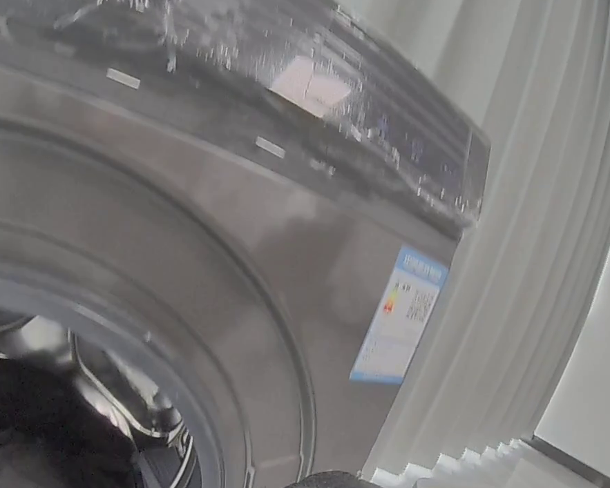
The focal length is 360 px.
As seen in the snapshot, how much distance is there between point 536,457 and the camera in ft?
5.61

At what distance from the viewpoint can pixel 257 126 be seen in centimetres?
18.8

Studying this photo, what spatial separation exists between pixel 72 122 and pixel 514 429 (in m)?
2.23

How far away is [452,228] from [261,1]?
20.8 cm

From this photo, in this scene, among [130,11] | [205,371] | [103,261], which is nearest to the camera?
[130,11]

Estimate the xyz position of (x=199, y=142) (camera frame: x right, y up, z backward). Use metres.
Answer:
(-0.053, 0.051, -0.177)

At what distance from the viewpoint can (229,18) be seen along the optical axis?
169 mm

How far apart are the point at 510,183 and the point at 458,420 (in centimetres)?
92.9

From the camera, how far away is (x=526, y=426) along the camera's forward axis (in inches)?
67.71

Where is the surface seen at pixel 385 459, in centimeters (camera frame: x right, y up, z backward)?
(26.9, -73.9, -107.5)

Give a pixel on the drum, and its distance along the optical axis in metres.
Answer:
[23, 446], 0.298 metres

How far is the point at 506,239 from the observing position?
1092 millimetres

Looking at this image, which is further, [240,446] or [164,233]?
[240,446]

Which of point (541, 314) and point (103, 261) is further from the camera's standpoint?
point (541, 314)

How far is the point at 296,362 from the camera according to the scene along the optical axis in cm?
23.3

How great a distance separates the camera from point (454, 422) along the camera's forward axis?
120.6cm

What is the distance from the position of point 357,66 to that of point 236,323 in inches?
6.85

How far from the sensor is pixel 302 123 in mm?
197
